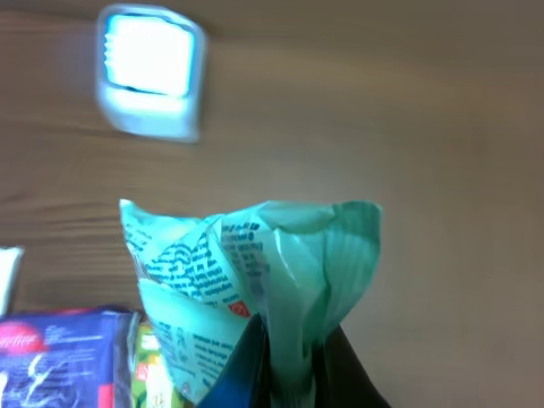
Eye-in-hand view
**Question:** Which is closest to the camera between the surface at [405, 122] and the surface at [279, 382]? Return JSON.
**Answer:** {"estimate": "surface at [279, 382]"}

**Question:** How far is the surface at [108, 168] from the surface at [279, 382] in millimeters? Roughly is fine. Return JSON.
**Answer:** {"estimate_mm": 430}

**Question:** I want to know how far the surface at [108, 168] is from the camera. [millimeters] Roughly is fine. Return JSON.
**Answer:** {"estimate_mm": 452}

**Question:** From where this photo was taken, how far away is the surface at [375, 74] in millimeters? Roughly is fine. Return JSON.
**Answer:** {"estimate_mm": 473}

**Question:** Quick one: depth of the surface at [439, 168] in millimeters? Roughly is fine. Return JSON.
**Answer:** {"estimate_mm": 436}

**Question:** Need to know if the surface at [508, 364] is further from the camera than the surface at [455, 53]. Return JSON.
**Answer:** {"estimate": false}

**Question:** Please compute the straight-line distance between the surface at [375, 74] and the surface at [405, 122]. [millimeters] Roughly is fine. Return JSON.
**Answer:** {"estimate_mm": 78}

